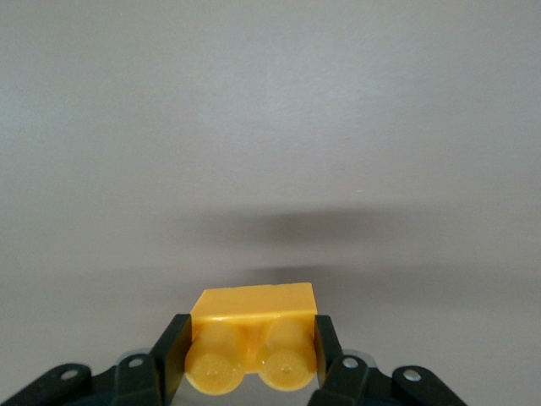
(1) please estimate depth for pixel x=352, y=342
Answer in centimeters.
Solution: About 29.8 centimetres.
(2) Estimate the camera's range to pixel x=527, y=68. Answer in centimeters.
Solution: About 25.0 centimetres.
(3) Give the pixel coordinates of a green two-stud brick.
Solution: Not in this picture.
